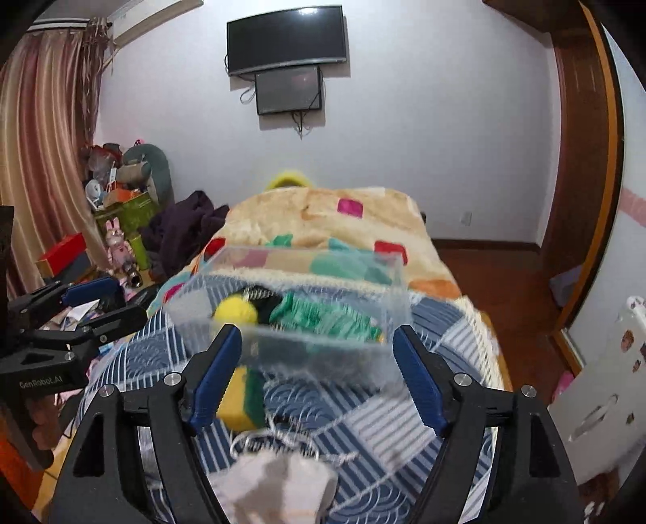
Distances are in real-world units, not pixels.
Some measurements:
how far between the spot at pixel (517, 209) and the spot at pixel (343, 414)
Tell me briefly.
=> Straight line: 210.8cm.
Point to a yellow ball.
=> (236, 310)
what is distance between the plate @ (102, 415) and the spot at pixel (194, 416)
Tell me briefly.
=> This photo doesn't show any plate.
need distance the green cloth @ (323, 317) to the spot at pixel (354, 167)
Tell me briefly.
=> I'd say 143.6cm.
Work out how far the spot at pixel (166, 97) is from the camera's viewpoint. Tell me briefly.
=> Around 123.9cm.
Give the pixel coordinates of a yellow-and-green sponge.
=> (240, 399)
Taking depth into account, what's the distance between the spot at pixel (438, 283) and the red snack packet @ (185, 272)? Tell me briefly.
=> I can't spot any red snack packet.
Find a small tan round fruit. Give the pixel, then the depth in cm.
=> I can't find the small tan round fruit in this picture.
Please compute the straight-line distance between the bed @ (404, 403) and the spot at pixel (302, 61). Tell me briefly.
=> Straight line: 160.2cm.
